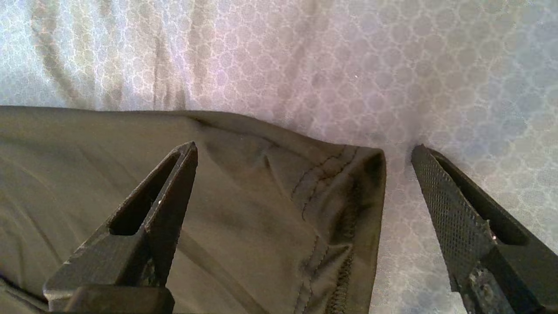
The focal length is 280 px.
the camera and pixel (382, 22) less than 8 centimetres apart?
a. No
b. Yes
a

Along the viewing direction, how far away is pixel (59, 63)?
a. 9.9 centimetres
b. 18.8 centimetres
b

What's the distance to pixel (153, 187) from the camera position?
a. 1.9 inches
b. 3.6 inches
b

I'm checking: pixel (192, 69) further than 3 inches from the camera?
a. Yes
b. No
a

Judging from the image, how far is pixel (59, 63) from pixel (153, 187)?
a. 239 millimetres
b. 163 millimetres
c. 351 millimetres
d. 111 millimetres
b

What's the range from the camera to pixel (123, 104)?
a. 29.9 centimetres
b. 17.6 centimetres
b

